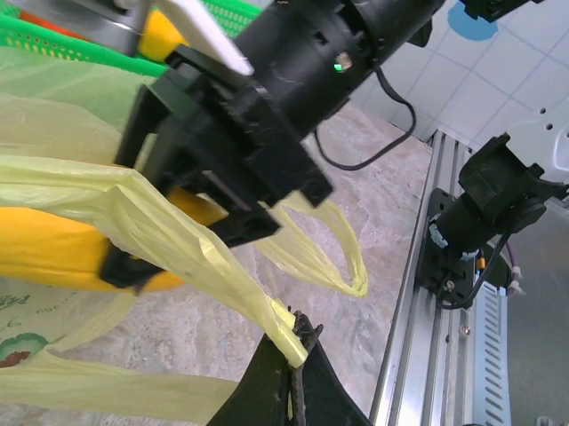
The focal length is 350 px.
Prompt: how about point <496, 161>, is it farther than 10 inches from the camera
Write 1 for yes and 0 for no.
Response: 1

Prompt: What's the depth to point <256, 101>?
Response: About 0.114 meters from the camera.

